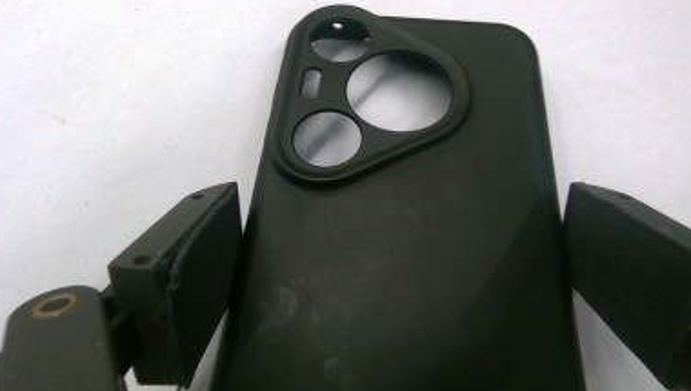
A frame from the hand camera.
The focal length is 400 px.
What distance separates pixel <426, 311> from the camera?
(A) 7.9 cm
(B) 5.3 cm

A

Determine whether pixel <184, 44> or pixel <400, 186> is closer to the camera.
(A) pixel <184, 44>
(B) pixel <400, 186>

B

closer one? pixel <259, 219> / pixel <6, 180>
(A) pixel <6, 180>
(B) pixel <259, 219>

B

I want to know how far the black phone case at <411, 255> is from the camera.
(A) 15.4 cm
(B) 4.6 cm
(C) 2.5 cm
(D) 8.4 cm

D

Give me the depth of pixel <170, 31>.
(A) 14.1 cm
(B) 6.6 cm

A

